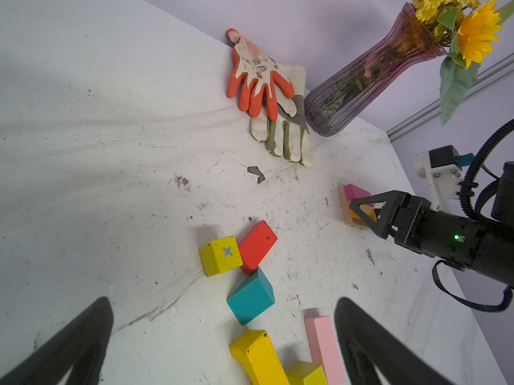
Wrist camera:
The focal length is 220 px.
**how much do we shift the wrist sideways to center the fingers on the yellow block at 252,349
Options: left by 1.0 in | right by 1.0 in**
right by 1.0 in

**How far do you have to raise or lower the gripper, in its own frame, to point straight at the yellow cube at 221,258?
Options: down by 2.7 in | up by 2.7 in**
down by 2.7 in

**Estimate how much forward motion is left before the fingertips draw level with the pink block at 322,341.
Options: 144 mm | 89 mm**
89 mm

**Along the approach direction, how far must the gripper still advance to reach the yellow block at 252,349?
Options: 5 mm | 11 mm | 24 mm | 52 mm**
52 mm

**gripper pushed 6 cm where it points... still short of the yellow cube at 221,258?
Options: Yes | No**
Yes

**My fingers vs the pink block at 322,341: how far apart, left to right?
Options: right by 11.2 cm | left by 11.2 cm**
right by 11.2 cm

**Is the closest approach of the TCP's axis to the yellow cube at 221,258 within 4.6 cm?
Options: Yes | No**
No

